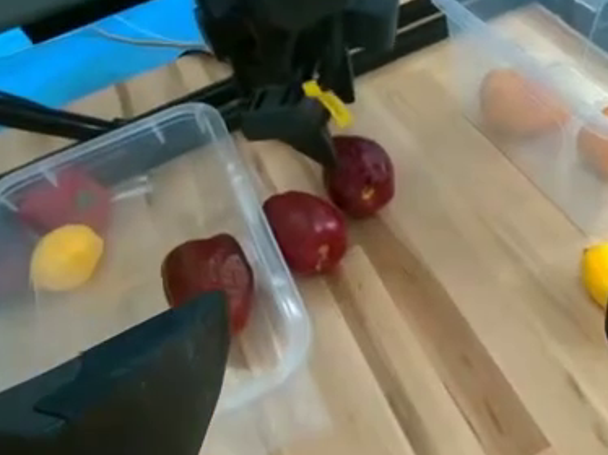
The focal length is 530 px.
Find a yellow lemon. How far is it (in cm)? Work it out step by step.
Location: (69, 251)
Edges: (67, 225), (67, 290)
Size in pixels = 290 - 225 = 65 px
True size ≈ 6.3 cm
Depth = focal length * true size / size in pixels = 530 * 6.3 / 65 = 51.4 cm
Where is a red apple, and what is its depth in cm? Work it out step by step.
Location: (308, 221)
Edges: (293, 192), (328, 271)
Size in pixels = sqrt((328 - 293)^2 + (271 - 192)^2) = 86 px
True size ≈ 7.6 cm
Depth = focal length * true size / size in pixels = 530 * 7.6 / 86 = 46.8 cm
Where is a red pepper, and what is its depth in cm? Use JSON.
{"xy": [51, 197], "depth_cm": 42.6}
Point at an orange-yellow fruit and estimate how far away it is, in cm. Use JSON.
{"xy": [524, 111], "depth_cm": 45.1}
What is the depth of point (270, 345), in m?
0.449
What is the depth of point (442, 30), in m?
0.667
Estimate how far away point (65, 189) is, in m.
0.427
